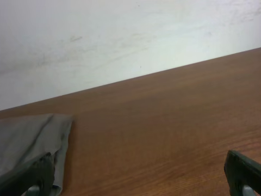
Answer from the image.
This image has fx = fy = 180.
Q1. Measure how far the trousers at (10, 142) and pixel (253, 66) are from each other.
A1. 68.2 cm.

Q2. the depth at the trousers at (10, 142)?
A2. 35.6 cm.

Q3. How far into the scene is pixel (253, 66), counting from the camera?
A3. 54.2 cm.

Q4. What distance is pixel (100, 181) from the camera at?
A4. 29.3 cm.

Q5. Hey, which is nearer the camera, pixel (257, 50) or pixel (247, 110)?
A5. Pixel (247, 110).

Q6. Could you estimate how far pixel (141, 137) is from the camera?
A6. 36.6 cm.

